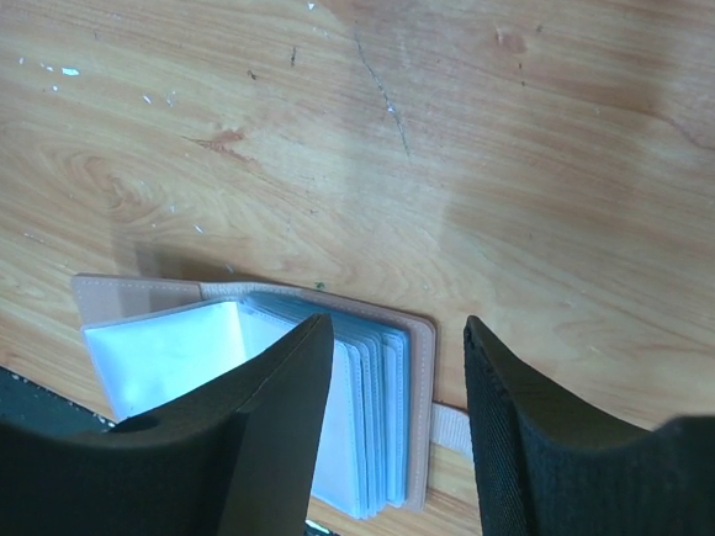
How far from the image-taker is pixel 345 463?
0.735ft

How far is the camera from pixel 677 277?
0.152m

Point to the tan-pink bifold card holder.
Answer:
(266, 334)

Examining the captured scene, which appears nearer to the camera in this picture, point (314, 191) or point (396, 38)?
point (396, 38)

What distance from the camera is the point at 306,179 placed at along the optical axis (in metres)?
0.196

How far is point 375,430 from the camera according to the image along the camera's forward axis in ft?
0.706

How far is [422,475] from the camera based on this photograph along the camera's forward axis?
0.237m

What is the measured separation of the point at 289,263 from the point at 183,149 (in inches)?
2.39

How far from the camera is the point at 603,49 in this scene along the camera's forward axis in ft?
0.440

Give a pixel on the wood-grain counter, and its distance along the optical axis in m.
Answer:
[636, 149], 0.141 m

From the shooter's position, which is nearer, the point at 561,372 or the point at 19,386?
the point at 561,372

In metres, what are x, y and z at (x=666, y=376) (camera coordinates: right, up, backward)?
(0.104, -0.036, -0.167)

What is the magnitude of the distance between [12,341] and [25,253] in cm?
8.3

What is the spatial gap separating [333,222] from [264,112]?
0.046 meters

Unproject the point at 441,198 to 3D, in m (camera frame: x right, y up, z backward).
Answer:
(0.029, 0.023, -0.175)

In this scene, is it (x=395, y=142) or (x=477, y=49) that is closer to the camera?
(x=477, y=49)

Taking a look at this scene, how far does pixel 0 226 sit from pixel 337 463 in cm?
21.7

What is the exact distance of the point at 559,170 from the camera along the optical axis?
0.504 feet

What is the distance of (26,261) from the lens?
0.986ft
